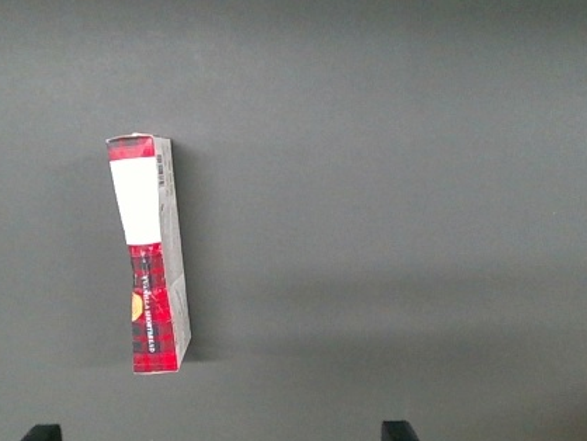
lens-to-pixel x=413, y=97 distance: 0.518 m.
depth at pixel x=153, y=200: 0.429 m.
depth to pixel x=197, y=135: 0.509 m.
pixel x=413, y=97 → pixel x=254, y=84 length: 0.147 m.
distance from pixel x=153, y=200 to pixel x=59, y=388: 0.252 m.
pixel x=226, y=381 observed depth: 0.547 m.
depth at pixel x=59, y=388: 0.535 m.
